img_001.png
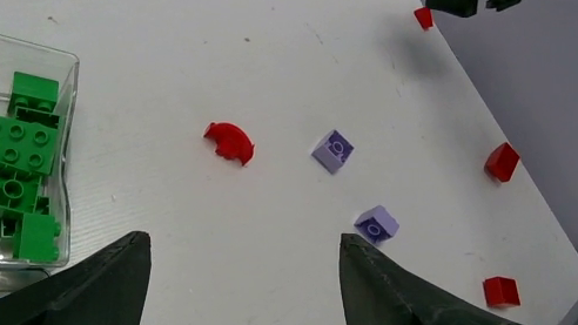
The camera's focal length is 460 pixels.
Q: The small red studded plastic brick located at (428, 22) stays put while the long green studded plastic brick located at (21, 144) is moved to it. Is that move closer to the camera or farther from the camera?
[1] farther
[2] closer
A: 1
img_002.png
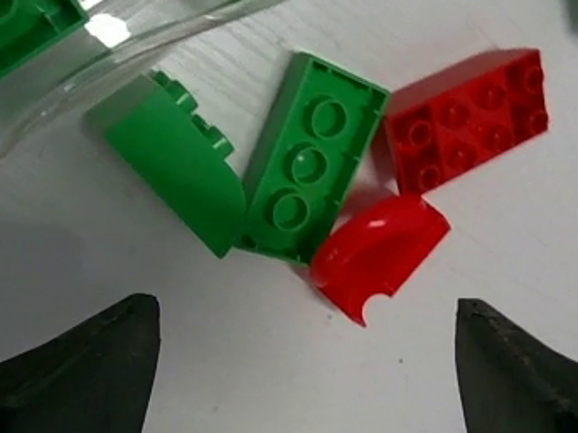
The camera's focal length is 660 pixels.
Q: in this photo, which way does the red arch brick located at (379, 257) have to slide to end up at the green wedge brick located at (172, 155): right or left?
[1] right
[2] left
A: 2
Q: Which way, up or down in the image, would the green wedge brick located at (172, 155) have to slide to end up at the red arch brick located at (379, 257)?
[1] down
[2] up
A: 1
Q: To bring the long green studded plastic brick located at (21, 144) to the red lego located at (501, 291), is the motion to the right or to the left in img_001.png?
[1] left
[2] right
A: 2
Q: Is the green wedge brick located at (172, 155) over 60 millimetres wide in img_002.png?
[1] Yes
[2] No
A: 2
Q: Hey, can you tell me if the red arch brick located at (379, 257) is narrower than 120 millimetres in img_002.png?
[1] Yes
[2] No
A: 1
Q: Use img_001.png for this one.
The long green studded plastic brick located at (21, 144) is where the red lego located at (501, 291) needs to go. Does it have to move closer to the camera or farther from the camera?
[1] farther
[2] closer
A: 2
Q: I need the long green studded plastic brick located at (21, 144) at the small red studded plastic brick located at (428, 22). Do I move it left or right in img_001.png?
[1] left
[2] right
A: 2
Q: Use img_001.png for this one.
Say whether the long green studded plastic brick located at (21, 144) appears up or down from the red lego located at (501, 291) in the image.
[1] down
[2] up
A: 2
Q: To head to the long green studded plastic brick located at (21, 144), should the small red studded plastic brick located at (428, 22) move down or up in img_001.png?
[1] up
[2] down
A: 2
